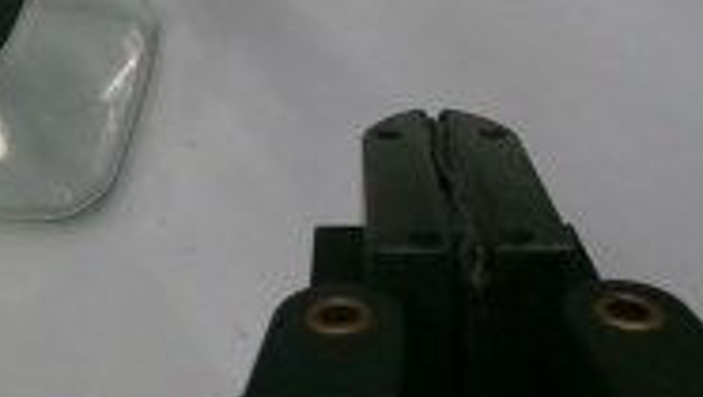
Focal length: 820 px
The camera is separated from the point at <39, 141> by 215 millimetres.
The jar at <5, 122> appears at a camera distance of 214 millimetres.
From the look of it, the point at <455, 376> is 79 millimetres from the camera.
From where the picture was taken, the point at <338, 111> is about 219 millimetres away.
In the real scene, the point at <493, 281> and the jar at <5, 122> are separated by 175 millimetres, point to point.
Seen from the camera, the point at <410, 138> lies at a depth of 101 millimetres.
In terms of distance to the camera, between the point at <493, 281> and the point at <542, 81> the larger belongs to the point at <542, 81>.
